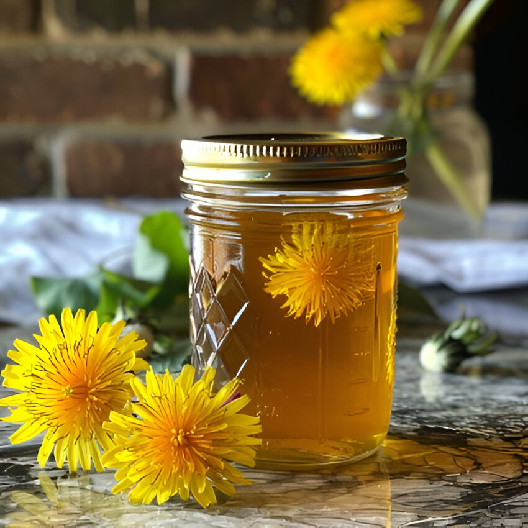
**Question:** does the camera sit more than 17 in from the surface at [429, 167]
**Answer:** yes

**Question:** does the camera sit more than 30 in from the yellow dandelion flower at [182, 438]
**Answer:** no

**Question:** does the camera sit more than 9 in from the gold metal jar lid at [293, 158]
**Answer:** yes

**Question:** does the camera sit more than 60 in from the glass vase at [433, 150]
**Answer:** no

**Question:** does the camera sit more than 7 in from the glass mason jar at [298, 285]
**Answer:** yes

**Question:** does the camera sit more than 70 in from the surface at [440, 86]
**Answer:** no

